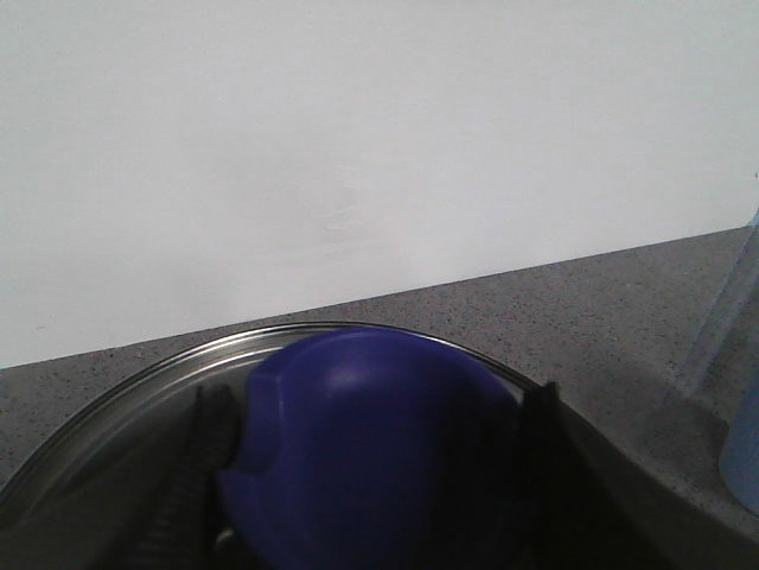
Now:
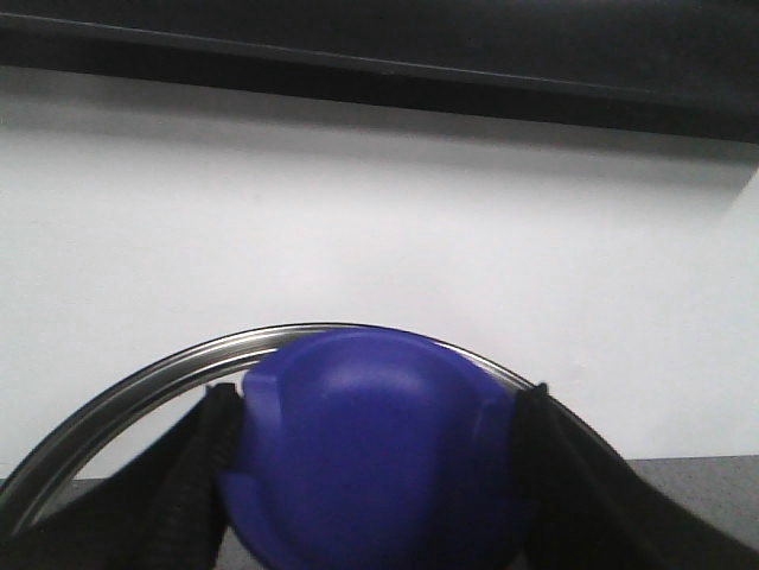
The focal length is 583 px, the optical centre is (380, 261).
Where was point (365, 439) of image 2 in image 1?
moved
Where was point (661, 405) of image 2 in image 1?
[451, 222]
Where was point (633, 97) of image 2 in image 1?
out of view
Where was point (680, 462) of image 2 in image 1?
[477, 281]
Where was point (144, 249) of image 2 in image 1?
out of view
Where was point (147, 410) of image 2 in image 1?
moved
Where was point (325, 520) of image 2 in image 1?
moved
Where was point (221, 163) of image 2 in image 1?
out of view
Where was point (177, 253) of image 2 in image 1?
out of view
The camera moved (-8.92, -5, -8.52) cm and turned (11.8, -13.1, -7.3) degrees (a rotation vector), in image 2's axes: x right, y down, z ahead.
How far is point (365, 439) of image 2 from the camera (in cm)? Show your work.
Same point in image 1: it moved, so can't triangulate
Estimated depth ~ 11.3 cm
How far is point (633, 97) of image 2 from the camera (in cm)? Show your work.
Same point in image 1: out of view, so can't triangulate
Estimated depth ~ 31.8 cm
